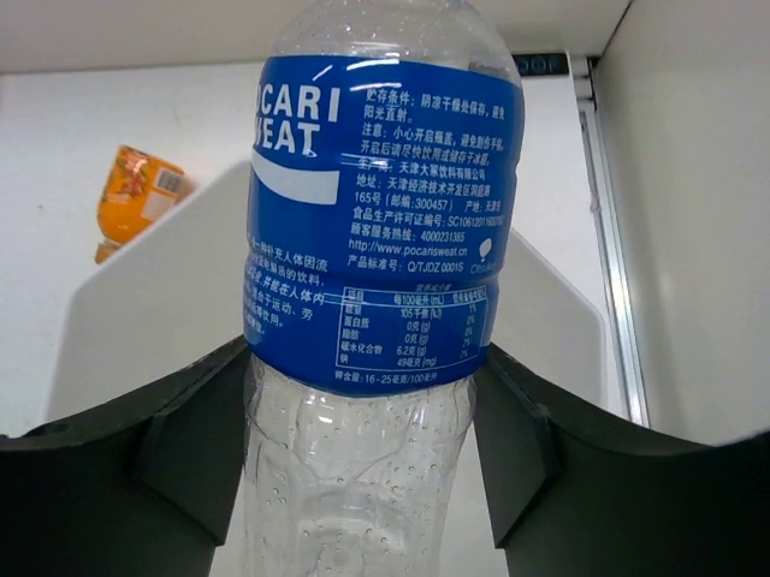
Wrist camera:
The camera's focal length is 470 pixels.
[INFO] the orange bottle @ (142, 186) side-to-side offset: 8.9 inches left
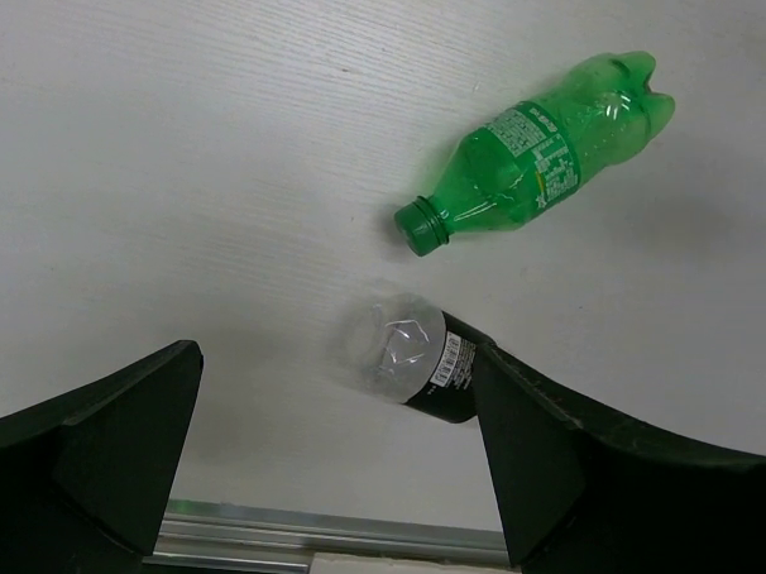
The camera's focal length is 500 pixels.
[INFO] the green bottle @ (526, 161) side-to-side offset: 3.7 inches right
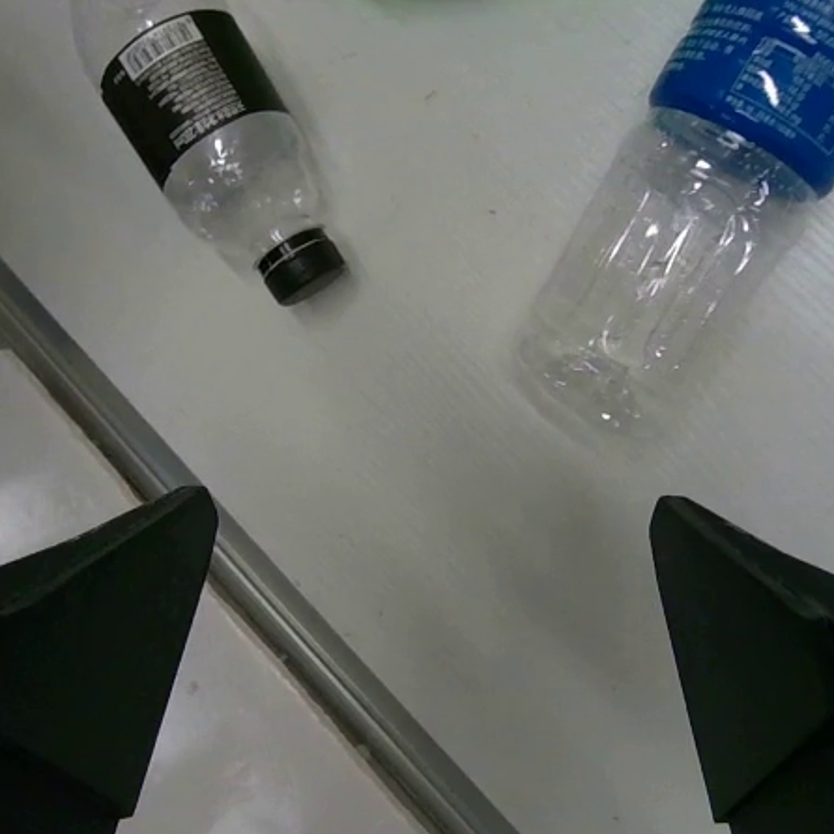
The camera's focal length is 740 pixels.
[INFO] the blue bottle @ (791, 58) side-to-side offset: 3.8 inches right
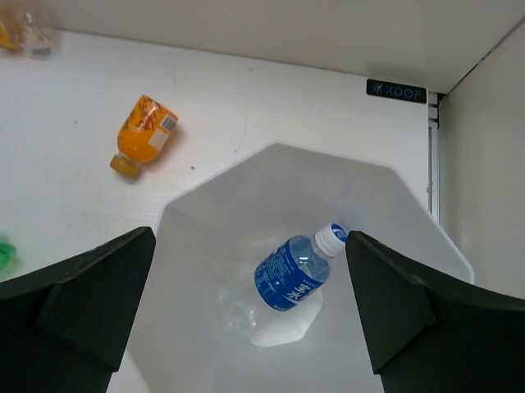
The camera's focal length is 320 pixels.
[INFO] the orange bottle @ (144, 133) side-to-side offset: 6.5 inches left
